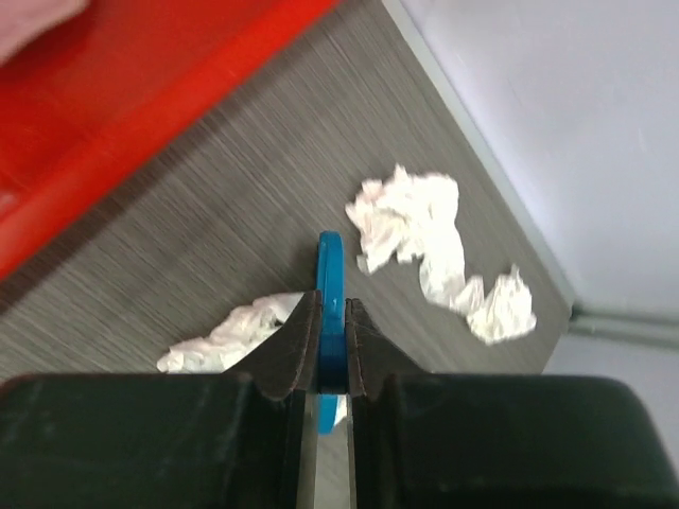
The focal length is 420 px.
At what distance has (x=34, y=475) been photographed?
0.030m

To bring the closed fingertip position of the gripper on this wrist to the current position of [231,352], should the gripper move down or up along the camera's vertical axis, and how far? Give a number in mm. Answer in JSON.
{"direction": "down", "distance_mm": 35}

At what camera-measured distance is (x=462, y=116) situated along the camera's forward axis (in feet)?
1.131

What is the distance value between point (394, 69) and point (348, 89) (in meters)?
0.047

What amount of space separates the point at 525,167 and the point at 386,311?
0.194 m

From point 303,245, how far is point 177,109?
12.5cm

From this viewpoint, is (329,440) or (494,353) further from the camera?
(494,353)

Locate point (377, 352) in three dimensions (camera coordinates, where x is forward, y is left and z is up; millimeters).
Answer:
(90, -8, -21)

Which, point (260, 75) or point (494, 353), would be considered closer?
point (260, 75)

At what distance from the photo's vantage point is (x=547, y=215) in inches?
15.58

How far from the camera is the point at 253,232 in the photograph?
0.806 ft

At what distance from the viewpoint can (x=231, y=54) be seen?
16.3 centimetres

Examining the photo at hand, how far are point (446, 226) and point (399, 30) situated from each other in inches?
5.93

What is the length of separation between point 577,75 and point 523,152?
0.082m

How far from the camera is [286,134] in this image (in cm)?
25.8

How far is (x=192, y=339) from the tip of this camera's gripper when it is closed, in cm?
11.3

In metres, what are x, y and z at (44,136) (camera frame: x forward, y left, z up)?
(0.190, 0.138, 0.055)

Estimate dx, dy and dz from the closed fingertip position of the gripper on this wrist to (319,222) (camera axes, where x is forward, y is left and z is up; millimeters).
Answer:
(120, 11, 39)

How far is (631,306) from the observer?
16.38 inches

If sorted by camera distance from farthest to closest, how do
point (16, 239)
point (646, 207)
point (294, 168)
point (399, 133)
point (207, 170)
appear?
point (646, 207) → point (399, 133) → point (294, 168) → point (207, 170) → point (16, 239)

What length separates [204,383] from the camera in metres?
0.034

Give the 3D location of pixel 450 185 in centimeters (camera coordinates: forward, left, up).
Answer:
(31.0, -8.2, 5.2)

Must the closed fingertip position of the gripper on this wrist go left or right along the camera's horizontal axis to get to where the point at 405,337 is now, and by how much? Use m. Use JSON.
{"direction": "right", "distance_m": 0.050}

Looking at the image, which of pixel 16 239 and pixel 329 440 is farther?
pixel 329 440

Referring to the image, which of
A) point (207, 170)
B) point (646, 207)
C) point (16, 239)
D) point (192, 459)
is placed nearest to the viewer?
point (192, 459)

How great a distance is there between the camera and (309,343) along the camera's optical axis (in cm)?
9.7

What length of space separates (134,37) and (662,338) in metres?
0.482
